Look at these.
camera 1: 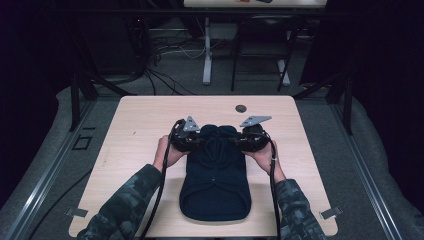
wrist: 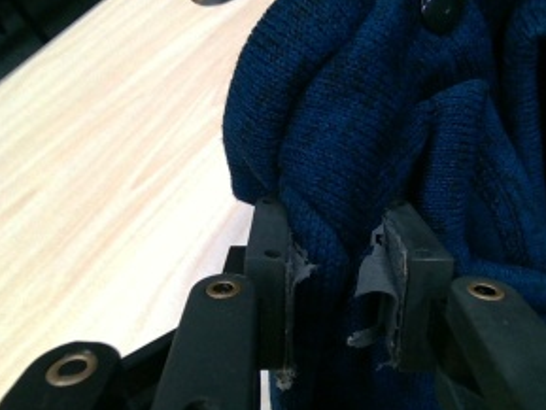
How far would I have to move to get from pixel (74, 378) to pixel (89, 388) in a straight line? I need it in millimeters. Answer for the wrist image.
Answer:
4 millimeters.
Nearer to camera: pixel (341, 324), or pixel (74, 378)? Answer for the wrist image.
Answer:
Pixel (74, 378).
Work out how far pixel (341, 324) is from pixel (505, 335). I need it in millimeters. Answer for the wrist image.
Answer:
40 millimeters.
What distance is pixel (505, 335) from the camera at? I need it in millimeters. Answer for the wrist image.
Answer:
54 millimeters.
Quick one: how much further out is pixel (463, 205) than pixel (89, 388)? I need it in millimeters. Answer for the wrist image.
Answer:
37 millimeters.
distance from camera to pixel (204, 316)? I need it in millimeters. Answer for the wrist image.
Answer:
64 millimeters.
